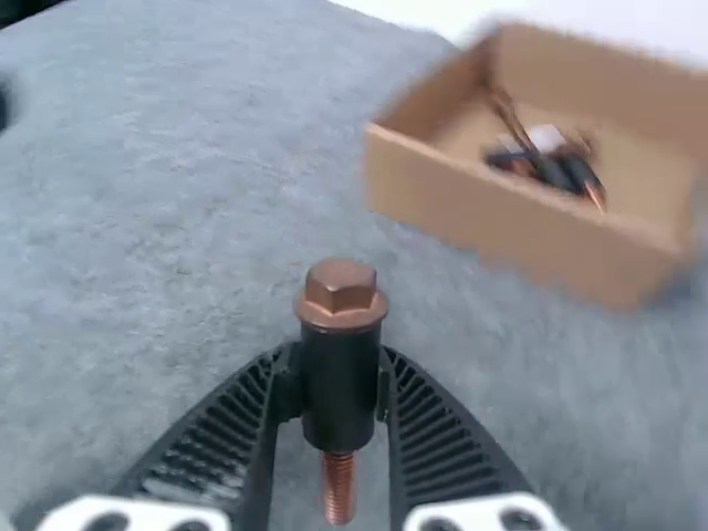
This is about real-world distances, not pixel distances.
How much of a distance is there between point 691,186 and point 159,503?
0.383m

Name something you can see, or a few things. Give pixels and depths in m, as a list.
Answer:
- copper bolt (340, 294): 0.115 m
- black sleeve (340, 389): 0.122 m

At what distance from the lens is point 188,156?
0.392 metres

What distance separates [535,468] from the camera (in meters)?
0.242

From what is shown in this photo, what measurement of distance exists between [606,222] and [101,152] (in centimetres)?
36.8

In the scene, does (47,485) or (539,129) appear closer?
(47,485)

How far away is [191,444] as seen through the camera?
8.9 cm

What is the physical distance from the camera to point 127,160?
391mm

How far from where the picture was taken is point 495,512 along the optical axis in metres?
0.074

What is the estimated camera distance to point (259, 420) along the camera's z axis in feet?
0.322

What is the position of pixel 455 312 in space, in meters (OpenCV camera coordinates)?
(0.054, 0.028, 0.298)

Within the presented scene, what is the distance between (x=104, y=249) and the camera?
0.336 metres

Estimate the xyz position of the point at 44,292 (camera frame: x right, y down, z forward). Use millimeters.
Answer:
(-201, 17, 315)

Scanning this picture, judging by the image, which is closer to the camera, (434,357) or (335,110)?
(434,357)

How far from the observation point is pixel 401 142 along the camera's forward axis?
29.6 centimetres

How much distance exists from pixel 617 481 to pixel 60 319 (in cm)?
31.9

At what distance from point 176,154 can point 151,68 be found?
0.138 meters

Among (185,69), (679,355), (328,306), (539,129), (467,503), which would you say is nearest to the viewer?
(467,503)
